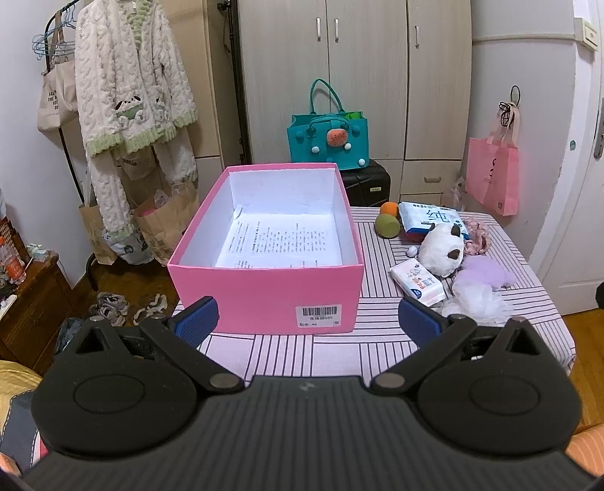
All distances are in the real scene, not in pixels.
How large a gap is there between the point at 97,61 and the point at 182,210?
2.381 feet

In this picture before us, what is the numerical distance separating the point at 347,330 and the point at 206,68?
3.985 feet

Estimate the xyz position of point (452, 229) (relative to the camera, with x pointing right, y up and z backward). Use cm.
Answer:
(21.8, 0.5, -37.5)

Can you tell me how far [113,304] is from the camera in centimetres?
109.0

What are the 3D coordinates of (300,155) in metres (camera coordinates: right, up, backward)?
(-0.015, 0.287, -1.012)

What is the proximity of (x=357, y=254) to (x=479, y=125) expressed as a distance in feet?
3.90

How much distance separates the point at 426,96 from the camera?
1.07 meters

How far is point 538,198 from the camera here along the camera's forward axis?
718 millimetres

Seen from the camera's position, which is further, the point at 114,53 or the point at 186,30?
the point at 186,30

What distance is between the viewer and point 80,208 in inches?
41.56

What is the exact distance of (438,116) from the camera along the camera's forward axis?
111.9 cm

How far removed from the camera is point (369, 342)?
12.27 inches

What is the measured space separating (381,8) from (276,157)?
81.0 centimetres

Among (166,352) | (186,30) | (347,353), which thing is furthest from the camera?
(186,30)

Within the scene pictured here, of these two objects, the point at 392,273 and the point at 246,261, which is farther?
the point at 246,261

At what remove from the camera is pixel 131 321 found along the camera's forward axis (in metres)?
1.09

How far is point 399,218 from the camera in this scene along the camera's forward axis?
515mm

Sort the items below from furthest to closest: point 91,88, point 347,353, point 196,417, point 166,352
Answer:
point 91,88 → point 347,353 → point 166,352 → point 196,417

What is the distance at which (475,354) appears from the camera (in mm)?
80

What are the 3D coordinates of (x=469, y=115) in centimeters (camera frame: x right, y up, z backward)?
(81.2, 58.2, -113.0)

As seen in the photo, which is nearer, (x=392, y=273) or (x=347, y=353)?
(x=347, y=353)

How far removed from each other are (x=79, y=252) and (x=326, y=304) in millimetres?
1526

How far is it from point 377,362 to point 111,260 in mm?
1413
